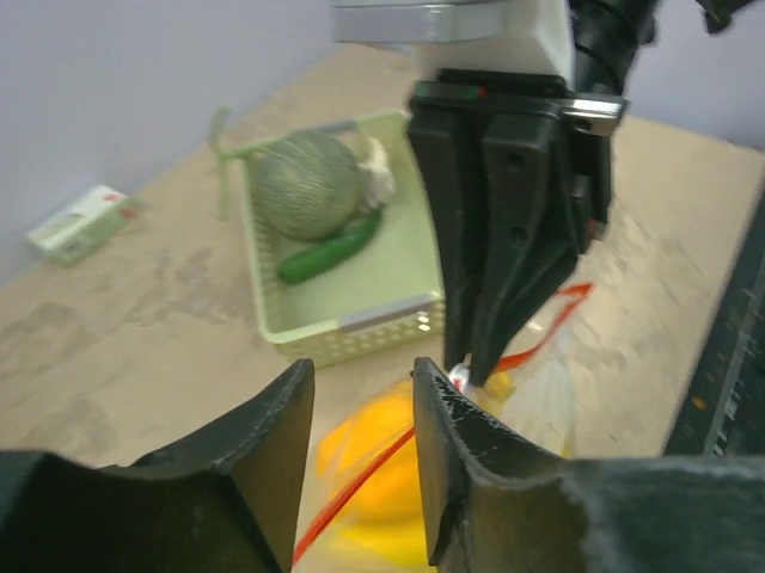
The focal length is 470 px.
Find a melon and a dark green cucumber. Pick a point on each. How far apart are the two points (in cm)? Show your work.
Melon: pixel (306, 173), depth ≈ 46.7 cm
Dark green cucumber: pixel (314, 262), depth ≈ 50.9 cm
Offset in the image plane ≈ 8.6 cm
Depth offset = 50.9 - 46.7 = 4.2 cm
Distance = √(offset in the image plane² + depth offset²) = √(8.6² + 4.2²) = 9.6 cm
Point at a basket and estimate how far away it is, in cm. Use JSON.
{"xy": [397, 275], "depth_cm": 51.6}
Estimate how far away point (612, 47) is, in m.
0.187
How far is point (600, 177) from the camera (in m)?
0.189
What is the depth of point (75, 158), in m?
0.579
